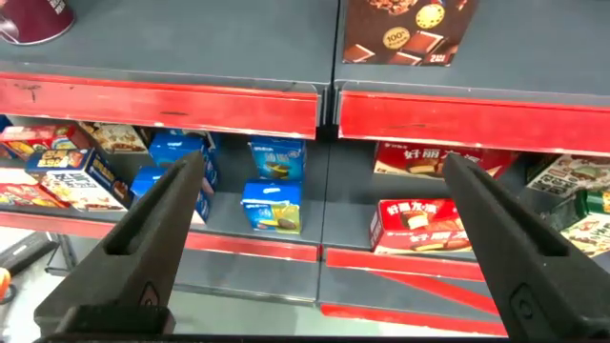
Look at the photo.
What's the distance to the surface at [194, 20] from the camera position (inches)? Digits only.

12.0

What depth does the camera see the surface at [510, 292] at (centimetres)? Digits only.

8.3

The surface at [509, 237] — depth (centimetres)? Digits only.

8.3

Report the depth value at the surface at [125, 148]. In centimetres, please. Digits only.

68.8

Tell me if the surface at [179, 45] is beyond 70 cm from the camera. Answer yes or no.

no

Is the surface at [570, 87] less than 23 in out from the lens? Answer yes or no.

yes

